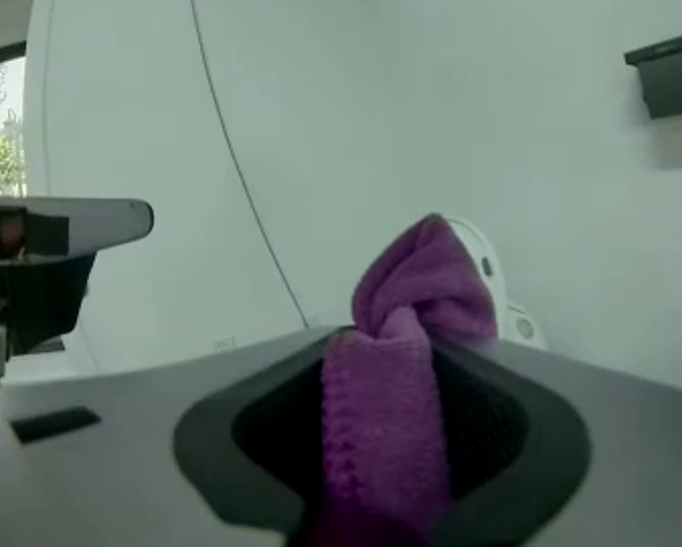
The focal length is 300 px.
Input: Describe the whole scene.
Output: A gripper with dark jaws holds a fuzzy purple cloth in front of a pale wall. A white object with rounded edges is partly hidden behind the cloth, and a thin dark line runs down the wall. Part of a grey and black device is on the left, with a bit of a window behind it, and a dark fixture is at the upper right.
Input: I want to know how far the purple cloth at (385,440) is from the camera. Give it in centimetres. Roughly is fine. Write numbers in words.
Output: eight centimetres
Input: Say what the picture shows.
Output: A close view from a gripper shows it holding a purple cloth in a room with pale walls.
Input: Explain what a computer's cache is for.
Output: A cache keeps frequently used data close at hand so it can be accessed faster.
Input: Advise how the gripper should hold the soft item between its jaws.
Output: Pinch it firmly around the middle.
